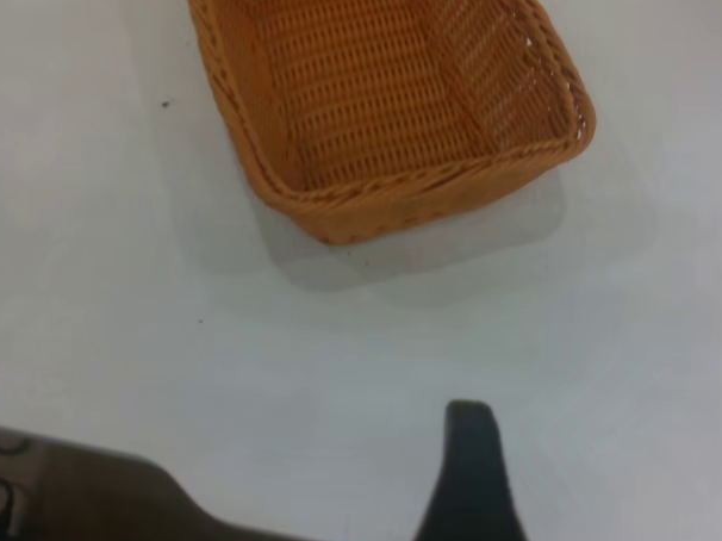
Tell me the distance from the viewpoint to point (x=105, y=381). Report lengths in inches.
Looks like 17.1in.
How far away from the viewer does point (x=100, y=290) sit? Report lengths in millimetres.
Estimated at 461mm.
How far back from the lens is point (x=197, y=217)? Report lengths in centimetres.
Somewhere near 48.7cm.
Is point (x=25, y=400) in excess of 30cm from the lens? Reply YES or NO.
YES
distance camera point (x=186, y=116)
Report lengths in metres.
Roughly 0.524m from the viewpoint.
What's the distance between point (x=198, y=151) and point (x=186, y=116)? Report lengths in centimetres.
Close to 3.3cm.
